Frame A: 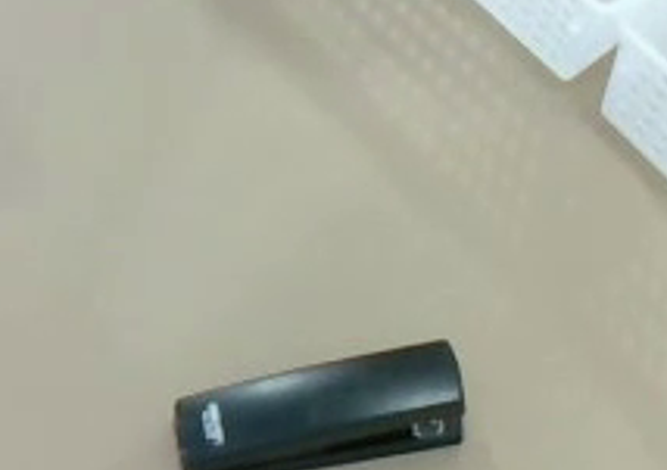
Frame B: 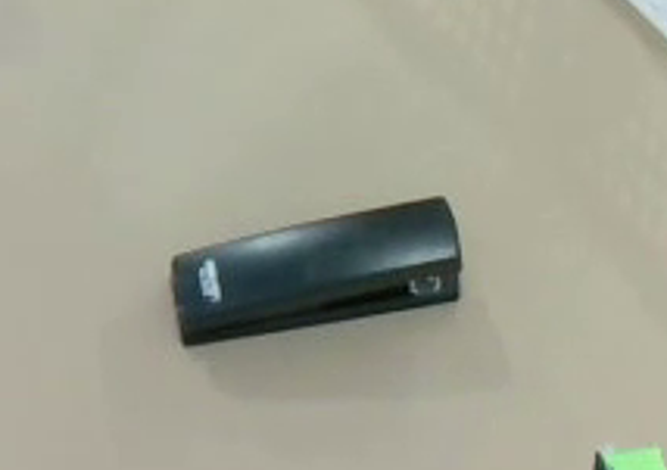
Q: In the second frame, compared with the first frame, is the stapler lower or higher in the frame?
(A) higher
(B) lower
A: (A) higher
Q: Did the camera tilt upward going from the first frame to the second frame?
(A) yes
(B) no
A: (B) no
